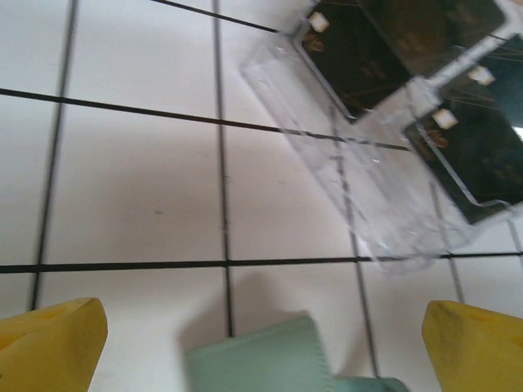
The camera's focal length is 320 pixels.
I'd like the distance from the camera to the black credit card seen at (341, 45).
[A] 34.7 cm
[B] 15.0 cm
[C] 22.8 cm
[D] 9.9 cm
[C] 22.8 cm
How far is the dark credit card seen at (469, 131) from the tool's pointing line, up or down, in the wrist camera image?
up: 1.7 cm
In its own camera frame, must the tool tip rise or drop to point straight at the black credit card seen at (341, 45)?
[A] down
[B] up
[B] up
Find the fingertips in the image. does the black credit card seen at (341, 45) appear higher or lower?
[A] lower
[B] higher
[B] higher
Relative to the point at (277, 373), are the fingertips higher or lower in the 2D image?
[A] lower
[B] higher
[B] higher
